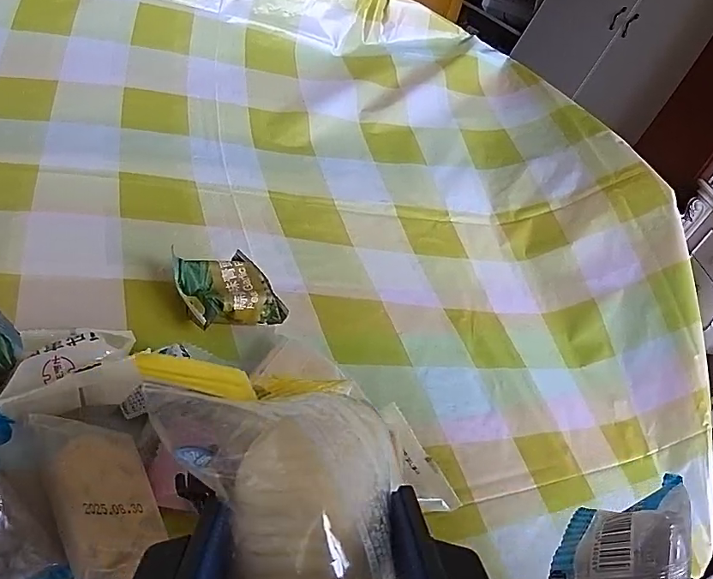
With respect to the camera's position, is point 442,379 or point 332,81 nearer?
point 442,379

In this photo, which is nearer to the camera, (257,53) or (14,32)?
(14,32)

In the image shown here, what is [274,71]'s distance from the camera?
1.631ft

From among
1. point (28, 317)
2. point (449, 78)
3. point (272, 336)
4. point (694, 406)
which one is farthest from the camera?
point (449, 78)

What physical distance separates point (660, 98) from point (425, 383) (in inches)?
74.33

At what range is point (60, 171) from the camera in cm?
31.0

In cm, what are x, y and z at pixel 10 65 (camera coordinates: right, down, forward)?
(-27.7, -20.1, 34.4)

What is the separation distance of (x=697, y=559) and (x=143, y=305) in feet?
1.495

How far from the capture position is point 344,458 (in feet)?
0.381

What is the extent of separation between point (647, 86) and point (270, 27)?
1750mm

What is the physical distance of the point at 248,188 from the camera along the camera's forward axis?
390 millimetres

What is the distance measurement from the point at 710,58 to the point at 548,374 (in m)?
1.621

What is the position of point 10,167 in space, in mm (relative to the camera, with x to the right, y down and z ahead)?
(-224, -90, 290)

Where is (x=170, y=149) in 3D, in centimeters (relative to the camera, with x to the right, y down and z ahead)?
(-13.9, -11.2, 38.0)

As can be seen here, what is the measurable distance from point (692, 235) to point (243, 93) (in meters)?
1.428

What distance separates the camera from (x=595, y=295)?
45.1 centimetres

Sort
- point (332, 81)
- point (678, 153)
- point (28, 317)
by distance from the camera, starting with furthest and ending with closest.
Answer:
point (678, 153), point (332, 81), point (28, 317)

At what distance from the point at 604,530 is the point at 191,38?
0.504m

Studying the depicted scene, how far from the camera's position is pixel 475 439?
0.997ft

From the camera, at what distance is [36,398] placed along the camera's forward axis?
0.533ft

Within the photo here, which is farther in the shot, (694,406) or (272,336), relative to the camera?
(694,406)

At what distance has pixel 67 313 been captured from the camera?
233 millimetres

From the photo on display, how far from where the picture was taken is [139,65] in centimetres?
41.3
